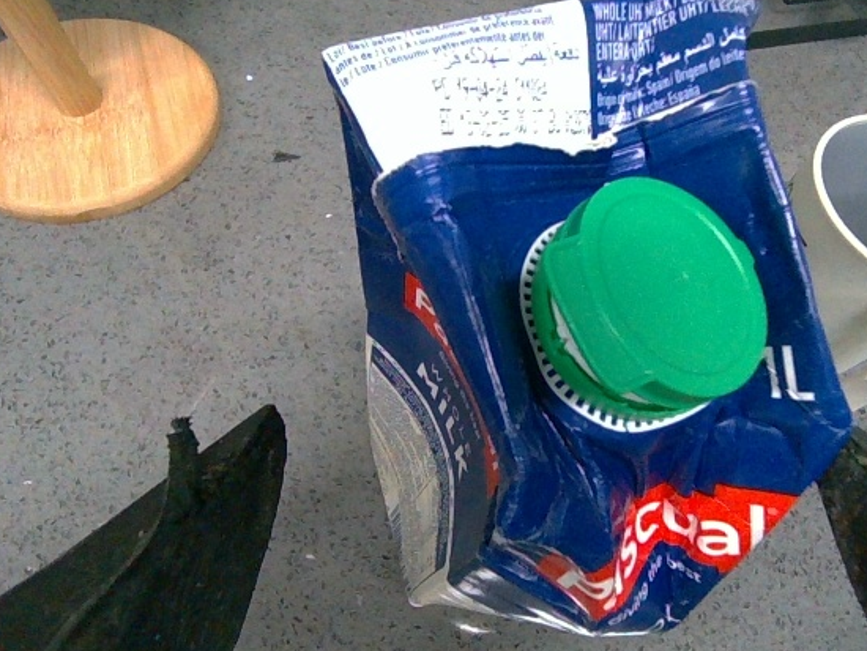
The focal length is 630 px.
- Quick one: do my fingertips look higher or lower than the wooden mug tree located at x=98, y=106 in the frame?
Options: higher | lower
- lower
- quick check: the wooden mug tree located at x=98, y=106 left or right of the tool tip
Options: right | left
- left
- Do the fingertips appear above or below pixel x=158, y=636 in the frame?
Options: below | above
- above
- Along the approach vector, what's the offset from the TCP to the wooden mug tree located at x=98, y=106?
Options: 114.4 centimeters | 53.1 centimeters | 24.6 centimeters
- 24.6 centimeters
